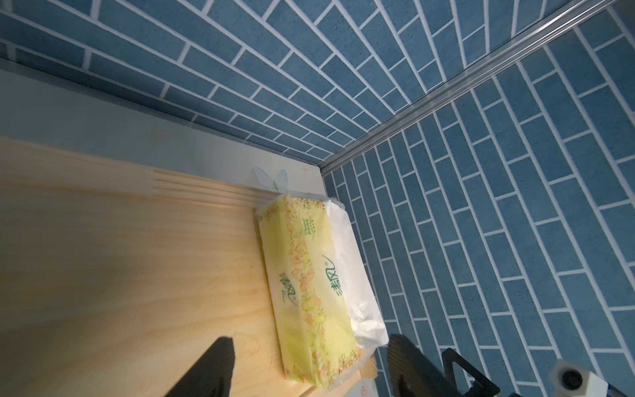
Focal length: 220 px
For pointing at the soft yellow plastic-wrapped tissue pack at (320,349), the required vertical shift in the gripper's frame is down.
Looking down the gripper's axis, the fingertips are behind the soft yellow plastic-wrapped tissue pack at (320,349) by 2.9cm.
